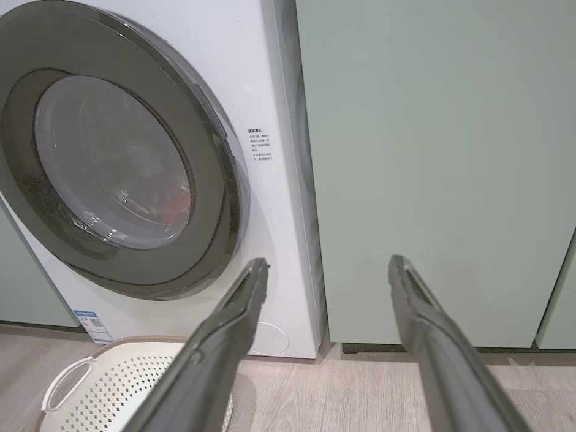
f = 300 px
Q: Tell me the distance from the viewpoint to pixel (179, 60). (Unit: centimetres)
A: 42.2 centimetres
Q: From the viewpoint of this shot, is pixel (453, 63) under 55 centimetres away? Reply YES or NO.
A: YES
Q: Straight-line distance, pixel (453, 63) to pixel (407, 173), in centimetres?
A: 15.7 centimetres
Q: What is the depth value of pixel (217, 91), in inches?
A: 17.1 inches
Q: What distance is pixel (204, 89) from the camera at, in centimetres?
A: 44.6 centimetres
